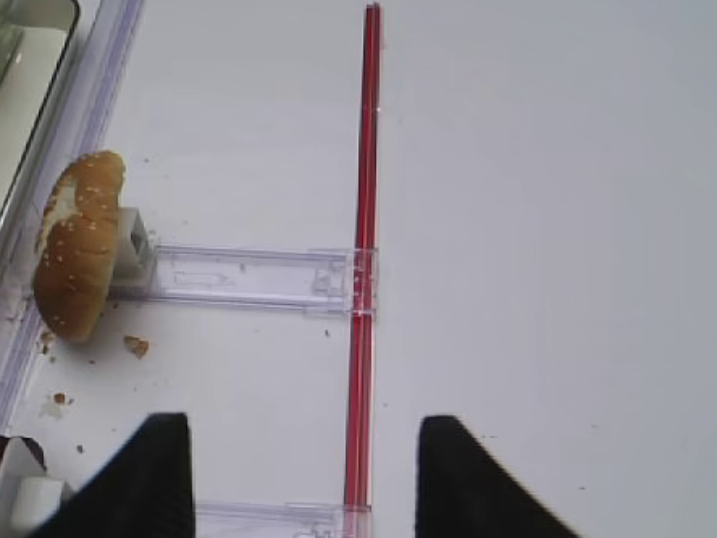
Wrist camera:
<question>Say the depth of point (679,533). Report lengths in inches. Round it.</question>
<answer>13 in</answer>
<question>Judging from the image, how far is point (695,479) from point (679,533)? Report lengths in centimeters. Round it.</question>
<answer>3 cm</answer>
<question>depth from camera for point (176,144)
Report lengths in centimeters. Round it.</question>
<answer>46 cm</answer>
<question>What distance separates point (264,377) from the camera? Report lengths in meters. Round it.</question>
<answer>0.37 m</answer>
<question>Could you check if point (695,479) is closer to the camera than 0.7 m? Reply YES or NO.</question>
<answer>YES</answer>
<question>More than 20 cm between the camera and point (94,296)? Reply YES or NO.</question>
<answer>YES</answer>
